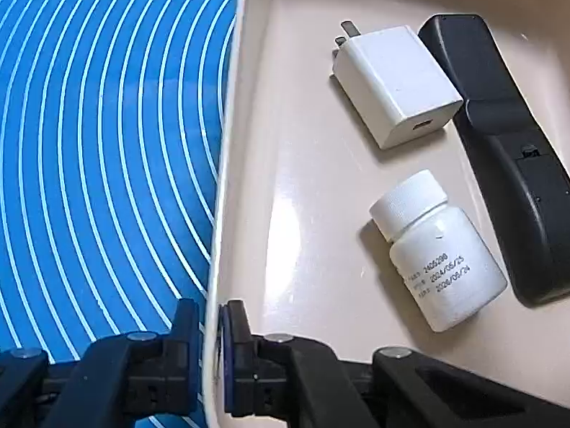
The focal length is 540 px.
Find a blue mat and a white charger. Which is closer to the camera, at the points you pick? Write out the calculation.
Blue mat: at (68, 88), depth ~ 26.9 cm
White charger: at (395, 84), depth ~ 24.2 cm
Compare the depths: 24.2 < 26.9
Closer: white charger
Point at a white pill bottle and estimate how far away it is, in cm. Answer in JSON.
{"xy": [442, 254], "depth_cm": 19.7}
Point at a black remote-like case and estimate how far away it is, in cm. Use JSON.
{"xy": [511, 160], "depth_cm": 23.8}
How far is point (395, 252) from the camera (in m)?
0.21
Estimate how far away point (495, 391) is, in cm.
7.1
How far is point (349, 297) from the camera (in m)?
0.22
